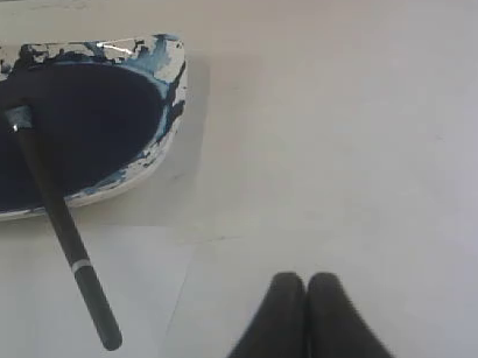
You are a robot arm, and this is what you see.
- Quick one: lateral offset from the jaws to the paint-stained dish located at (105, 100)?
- 15 cm left.
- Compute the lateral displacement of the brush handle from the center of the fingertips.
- 19 cm left.
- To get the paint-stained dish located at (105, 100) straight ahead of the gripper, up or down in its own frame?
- Down.
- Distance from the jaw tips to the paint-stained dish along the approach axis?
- About 36 cm.
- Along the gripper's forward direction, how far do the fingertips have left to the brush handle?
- About 31 cm.
